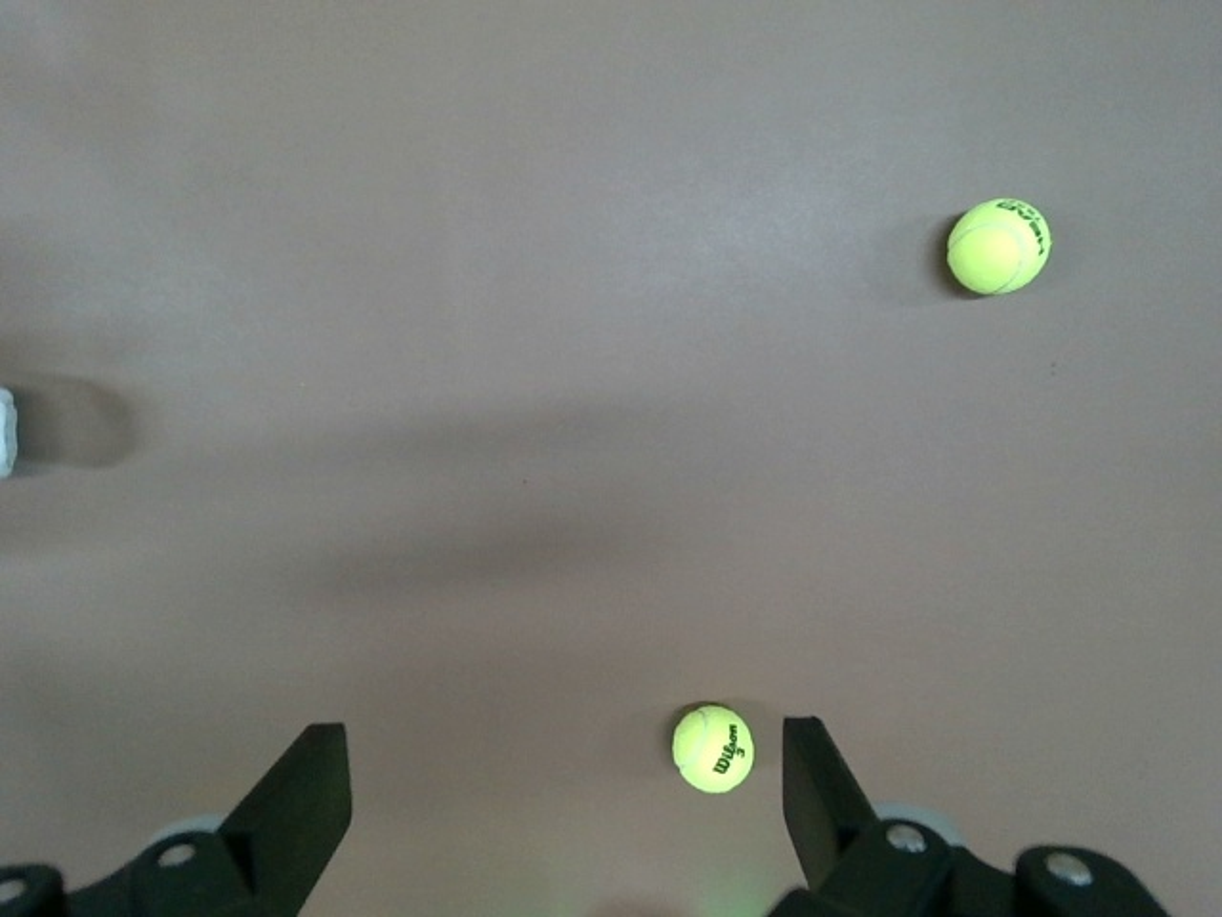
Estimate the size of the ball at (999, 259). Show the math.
Physical size ≈ 6.4 cm
Opposite edges: (999, 199), (999, 293)
Size in the image = 293 - 199 = 94 px
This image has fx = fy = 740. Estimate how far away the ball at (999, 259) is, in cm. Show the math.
Depth = focal length × physical size / size in the image = 740 × 6.4 / 94 = 50.4 cm
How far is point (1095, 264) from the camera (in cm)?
55.9
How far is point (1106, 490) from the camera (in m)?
0.596
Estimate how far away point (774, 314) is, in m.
0.578
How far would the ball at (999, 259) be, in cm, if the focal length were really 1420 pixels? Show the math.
Depth = focal length × physical size / size in the image = 1420 × 6.4 / 94 = 96.7 cm
